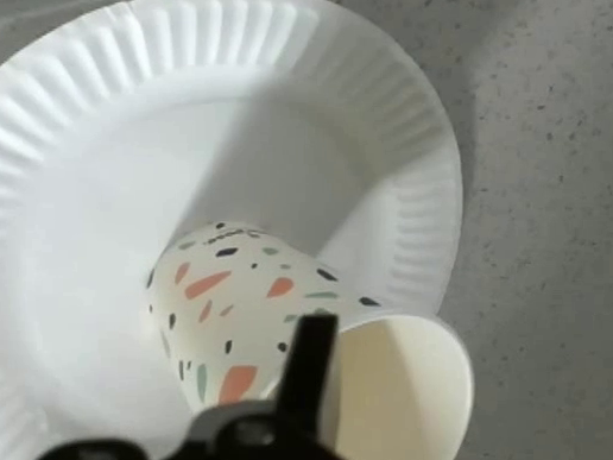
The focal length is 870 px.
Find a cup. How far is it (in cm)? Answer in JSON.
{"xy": [234, 283], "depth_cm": 28.9}
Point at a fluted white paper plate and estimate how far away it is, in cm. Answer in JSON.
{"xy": [217, 102], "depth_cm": 31.4}
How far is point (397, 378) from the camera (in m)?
0.307
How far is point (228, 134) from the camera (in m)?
0.323
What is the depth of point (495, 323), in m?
0.461
